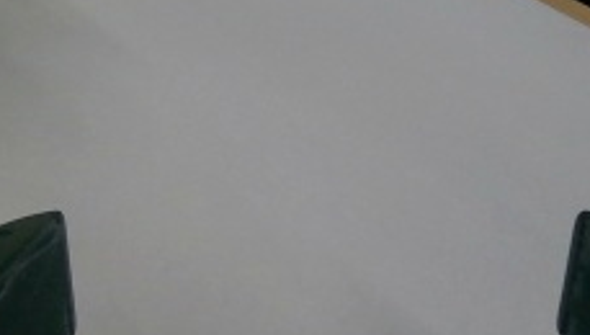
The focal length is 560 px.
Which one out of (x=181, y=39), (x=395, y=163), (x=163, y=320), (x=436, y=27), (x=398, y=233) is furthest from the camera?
(x=436, y=27)

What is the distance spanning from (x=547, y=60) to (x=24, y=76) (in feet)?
0.923

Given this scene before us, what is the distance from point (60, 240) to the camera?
0.085 m

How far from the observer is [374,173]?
0.228 m

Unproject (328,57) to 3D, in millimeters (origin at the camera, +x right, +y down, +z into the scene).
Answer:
(16, -55, 287)

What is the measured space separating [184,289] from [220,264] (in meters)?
0.015

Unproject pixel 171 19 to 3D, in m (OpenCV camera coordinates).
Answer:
(-0.062, -0.074, 0.283)

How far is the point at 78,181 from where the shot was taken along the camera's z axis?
19.0 centimetres

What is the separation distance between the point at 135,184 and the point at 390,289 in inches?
3.74

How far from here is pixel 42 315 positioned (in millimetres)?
78

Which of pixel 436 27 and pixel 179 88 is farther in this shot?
pixel 436 27

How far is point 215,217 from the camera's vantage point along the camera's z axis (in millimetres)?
192

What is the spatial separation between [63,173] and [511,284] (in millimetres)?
162

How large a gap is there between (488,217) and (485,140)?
5.3 cm

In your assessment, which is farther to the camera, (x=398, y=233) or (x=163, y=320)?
(x=398, y=233)

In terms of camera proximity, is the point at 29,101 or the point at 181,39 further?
the point at 181,39

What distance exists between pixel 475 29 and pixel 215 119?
194 millimetres

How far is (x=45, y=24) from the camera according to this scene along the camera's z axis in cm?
25.5

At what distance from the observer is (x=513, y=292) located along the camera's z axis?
19.7 centimetres

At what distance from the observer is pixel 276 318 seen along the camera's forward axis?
0.167 m

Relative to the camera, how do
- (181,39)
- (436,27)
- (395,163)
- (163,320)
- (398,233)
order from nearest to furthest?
(163,320) < (398,233) < (395,163) < (181,39) < (436,27)

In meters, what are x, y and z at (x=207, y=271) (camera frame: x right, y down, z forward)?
(-0.028, 0.033, 0.175)

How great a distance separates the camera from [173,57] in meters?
0.258
